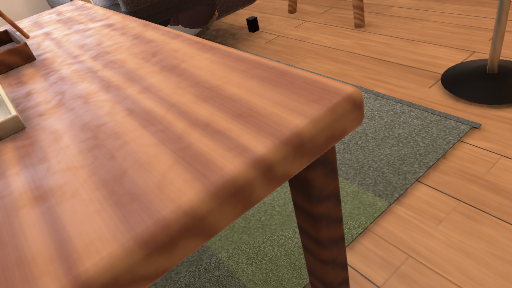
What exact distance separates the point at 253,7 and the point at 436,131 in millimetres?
2264

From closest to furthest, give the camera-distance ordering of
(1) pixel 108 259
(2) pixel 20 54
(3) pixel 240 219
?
(1) pixel 108 259
(2) pixel 20 54
(3) pixel 240 219

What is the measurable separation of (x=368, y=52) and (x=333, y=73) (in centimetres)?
28.8

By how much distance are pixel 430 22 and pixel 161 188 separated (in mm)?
2426

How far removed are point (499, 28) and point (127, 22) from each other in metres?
1.47

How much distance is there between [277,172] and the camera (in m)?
0.33

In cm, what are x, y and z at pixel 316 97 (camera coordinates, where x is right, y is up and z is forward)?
(6.1, 4.7, 37.7)

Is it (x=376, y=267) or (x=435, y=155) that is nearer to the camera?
(x=376, y=267)

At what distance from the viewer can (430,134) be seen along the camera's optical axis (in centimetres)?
147.0

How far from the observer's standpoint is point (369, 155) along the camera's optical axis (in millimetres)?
1447

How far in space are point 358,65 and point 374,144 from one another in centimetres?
71.8

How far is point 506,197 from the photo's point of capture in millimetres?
1178

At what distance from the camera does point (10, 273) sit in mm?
273

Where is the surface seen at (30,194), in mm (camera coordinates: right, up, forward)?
(-209, -47, 347)

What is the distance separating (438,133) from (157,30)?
120.8 centimetres

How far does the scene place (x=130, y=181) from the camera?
33.0 centimetres

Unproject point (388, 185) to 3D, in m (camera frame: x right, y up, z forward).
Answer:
(0.463, -0.145, 1.305)

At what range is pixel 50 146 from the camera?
1.349 ft

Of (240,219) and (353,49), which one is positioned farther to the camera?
(353,49)

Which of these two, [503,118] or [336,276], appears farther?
[503,118]

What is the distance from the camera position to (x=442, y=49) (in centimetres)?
200.3

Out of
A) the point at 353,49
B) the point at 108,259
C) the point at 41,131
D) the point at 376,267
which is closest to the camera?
the point at 108,259

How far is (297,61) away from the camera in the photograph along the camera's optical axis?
2253mm
